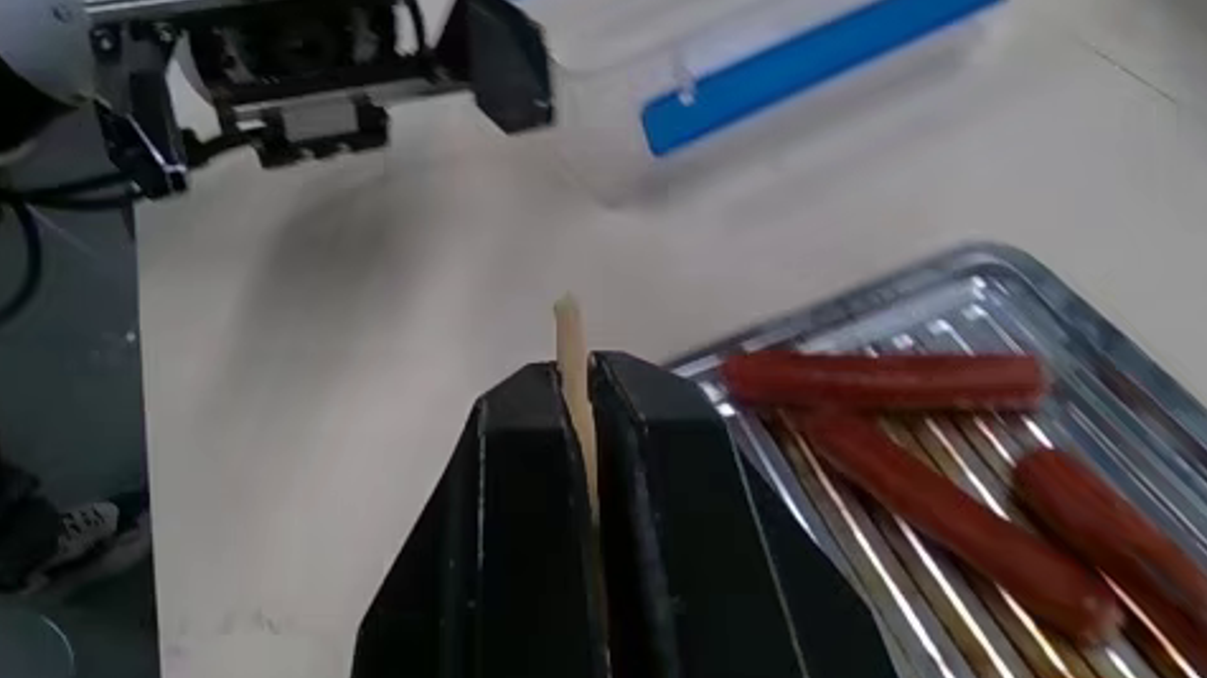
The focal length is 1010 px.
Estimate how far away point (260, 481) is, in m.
0.342
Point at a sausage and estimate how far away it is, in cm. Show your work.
Pixel: (1007, 552)
Edges: (812, 415), (1114, 630)
Size in pixels = √((1114 - 812)² + (630 - 415)²) = 371 px
Physical size ≈ 9.1 cm
Depth = focal length × physical size / size in pixels = 1010 × 9.1 / 371 = 24.8 cm
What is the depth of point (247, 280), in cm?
41.8
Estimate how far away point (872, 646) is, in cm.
6.2
